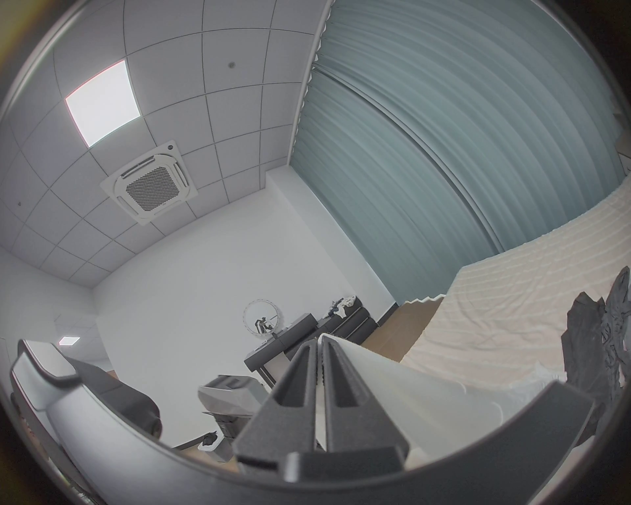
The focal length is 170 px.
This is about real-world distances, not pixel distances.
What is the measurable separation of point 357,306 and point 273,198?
2.204 m

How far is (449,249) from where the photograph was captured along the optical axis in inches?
53.44

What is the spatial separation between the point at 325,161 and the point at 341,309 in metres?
1.950

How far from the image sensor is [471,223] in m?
1.072

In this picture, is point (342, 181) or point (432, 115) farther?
point (342, 181)

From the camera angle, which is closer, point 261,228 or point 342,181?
point 342,181

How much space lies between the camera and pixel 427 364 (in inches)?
23.32

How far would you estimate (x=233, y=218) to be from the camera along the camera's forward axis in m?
2.599

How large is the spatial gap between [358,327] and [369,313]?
243 millimetres

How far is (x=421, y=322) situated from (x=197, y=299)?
2.861m

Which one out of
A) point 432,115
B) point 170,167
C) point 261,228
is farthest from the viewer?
point 261,228

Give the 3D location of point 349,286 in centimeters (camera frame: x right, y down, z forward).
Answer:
(46.7, 45.8, 229.4)

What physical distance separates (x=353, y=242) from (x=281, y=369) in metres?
2.035

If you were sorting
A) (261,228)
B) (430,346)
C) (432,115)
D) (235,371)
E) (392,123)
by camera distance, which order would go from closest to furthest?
(430,346)
(432,115)
(392,123)
(235,371)
(261,228)

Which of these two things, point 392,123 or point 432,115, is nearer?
point 432,115

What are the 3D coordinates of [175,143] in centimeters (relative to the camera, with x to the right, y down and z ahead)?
(-143.6, -111.9, 124.7)

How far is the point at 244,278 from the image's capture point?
7.668ft

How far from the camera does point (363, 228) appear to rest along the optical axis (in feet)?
7.108

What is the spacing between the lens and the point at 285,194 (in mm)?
2517

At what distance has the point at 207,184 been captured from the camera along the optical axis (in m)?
2.033

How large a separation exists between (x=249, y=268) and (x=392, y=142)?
2.337m

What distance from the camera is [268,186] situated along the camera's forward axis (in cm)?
280.2

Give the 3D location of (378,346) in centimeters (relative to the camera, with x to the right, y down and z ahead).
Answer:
(72.9, 107.4, 174.8)
